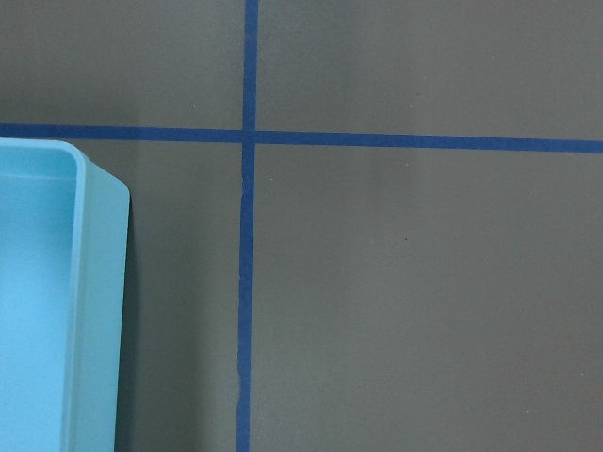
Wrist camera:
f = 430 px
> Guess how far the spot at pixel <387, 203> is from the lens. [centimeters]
roughly 34.5 cm
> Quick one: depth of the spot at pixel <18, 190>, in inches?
roughly 12.6 in
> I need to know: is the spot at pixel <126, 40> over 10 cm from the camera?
yes
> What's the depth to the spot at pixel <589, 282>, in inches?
roughly 14.0 in
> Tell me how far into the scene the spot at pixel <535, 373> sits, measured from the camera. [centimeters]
roughly 35.0 cm
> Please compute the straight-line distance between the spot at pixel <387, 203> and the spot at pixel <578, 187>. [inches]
roughly 6.3 in
